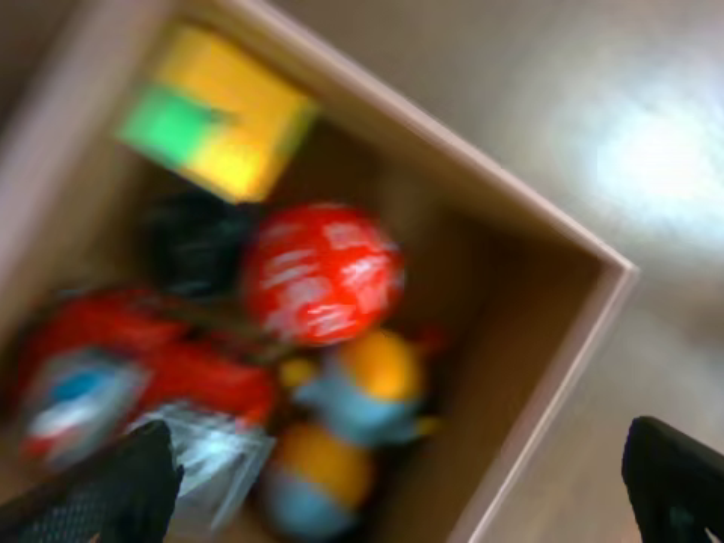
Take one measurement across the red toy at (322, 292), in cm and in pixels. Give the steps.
Real size ≈ 5.7 cm
Opposite edges: (322, 204), (322, 344)
Size in pixels = 344 − 204 = 140 px
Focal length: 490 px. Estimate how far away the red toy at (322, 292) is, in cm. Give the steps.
Distance from the camera = focal length × real size ÷ size in pixels = 490 × 5.7 ÷ 140 = 19.9 cm
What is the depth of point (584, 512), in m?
0.318
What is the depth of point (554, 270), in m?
0.220
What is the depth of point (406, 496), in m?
0.233
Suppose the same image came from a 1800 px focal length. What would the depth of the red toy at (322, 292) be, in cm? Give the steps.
Distance from the camera = focal length × real size ÷ size in pixels = 1800 × 5.7 ÷ 140 = 73.3 cm
